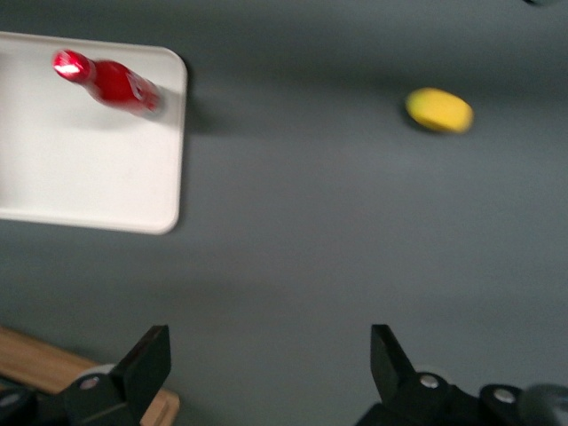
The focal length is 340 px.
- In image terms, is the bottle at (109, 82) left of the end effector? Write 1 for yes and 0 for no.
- 1
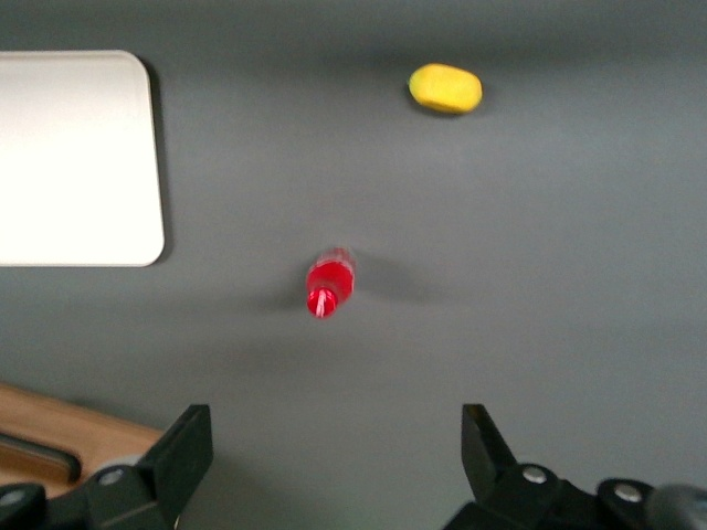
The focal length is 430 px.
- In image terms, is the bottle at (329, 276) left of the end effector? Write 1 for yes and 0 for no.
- 1
